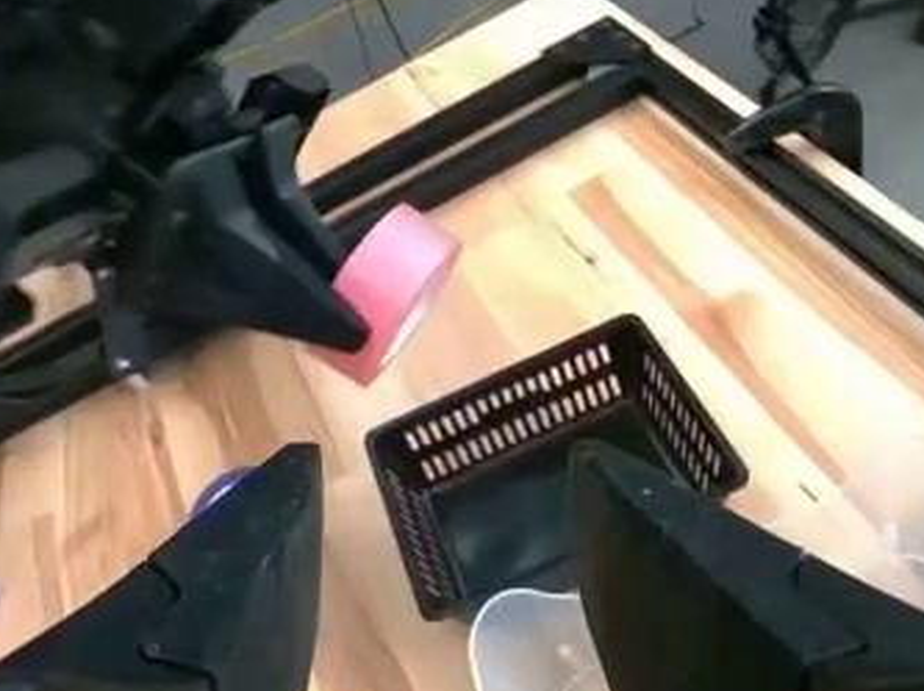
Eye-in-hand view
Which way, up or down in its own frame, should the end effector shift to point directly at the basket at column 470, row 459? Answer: down
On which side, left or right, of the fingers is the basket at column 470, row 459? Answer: right
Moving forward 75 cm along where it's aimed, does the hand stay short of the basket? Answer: no
